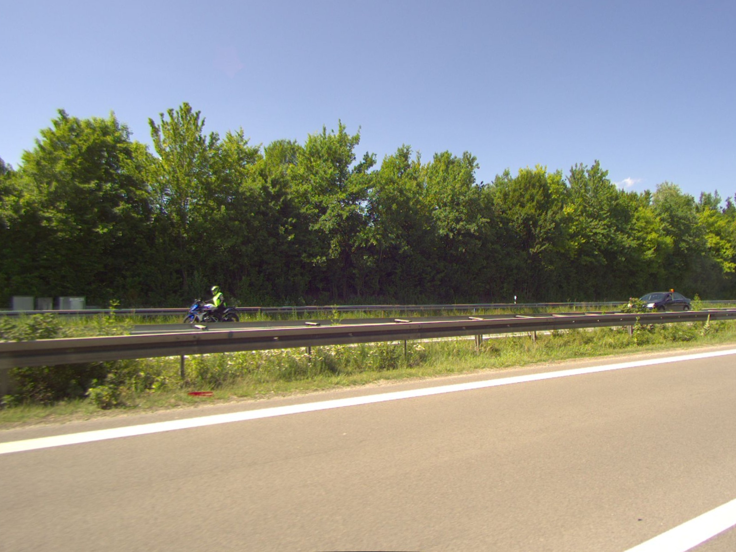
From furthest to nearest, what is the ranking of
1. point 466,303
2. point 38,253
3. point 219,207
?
point 466,303
point 219,207
point 38,253

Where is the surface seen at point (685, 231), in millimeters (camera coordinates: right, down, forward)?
(39830, -5338, 56461)

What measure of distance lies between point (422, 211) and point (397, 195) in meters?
4.60

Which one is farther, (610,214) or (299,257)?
(610,214)

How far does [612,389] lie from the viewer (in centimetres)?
648

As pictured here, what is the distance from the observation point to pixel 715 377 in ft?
24.2

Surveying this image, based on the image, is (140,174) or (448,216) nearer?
(140,174)

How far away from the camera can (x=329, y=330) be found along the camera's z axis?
7.45 metres

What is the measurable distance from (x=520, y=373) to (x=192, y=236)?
2396cm

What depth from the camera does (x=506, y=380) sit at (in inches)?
273

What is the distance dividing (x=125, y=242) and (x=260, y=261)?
8.25 meters

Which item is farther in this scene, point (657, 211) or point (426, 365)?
point (657, 211)

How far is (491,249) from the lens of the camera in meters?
39.8

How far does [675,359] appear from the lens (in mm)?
8998

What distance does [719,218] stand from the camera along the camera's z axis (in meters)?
60.8

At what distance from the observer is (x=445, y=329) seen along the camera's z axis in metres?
8.92

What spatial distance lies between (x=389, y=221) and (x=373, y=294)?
18.2 ft

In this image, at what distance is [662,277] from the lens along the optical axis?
2153 inches

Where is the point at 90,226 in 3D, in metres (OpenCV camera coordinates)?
(-14.75, -2.52, 24.24)

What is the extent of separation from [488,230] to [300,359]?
103 feet

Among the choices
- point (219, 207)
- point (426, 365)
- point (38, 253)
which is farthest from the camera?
point (219, 207)

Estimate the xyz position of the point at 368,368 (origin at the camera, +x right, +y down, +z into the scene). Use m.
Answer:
(0.00, 1.54, 7.86)

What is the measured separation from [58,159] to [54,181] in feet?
7.79
